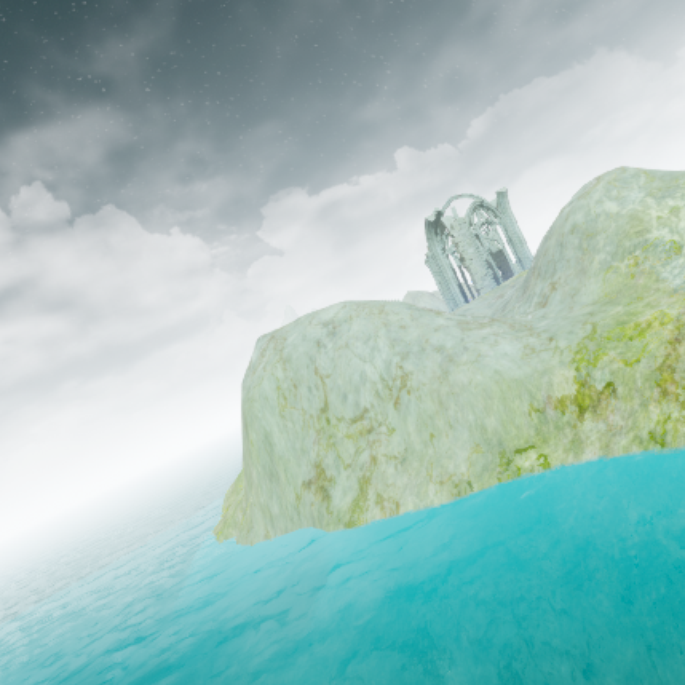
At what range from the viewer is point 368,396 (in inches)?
806

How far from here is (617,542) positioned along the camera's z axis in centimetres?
1181

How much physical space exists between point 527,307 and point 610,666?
15.3 metres

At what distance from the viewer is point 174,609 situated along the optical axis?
25691 millimetres

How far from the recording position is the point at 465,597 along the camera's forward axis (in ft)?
42.7

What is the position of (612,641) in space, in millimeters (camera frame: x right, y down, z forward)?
(6092, 6757, 10588)

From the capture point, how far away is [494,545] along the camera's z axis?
1381 cm

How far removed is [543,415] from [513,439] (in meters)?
1.22

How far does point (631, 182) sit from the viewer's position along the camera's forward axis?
2029 centimetres

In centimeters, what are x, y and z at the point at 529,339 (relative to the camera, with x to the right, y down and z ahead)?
(666, -3, 1770)

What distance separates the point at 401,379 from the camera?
64.2 ft

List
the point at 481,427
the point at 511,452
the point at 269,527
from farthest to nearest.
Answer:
1. the point at 269,527
2. the point at 481,427
3. the point at 511,452

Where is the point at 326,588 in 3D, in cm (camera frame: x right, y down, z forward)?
(-50, 845, 1687)

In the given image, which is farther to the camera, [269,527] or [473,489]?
[269,527]

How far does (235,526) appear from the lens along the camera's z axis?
1038 inches

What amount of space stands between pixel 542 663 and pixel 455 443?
7287 millimetres

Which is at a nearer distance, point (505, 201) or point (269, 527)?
point (269, 527)

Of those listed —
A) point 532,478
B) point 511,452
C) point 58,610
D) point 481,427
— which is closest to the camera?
point 532,478

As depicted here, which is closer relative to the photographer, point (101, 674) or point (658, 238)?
point (658, 238)

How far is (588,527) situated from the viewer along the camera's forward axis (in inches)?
493

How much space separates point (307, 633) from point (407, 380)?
371 inches

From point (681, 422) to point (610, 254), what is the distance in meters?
8.68

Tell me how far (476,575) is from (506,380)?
6.36 metres
